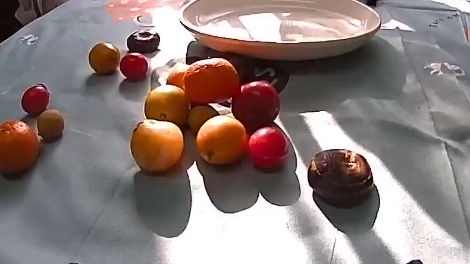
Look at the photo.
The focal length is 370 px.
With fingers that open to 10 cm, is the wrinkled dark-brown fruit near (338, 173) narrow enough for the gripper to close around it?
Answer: yes
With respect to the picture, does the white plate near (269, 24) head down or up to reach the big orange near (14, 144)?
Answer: down
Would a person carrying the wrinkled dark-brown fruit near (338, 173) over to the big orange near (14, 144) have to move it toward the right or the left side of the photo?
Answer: left
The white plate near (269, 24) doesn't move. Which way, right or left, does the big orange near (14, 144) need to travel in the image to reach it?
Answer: right
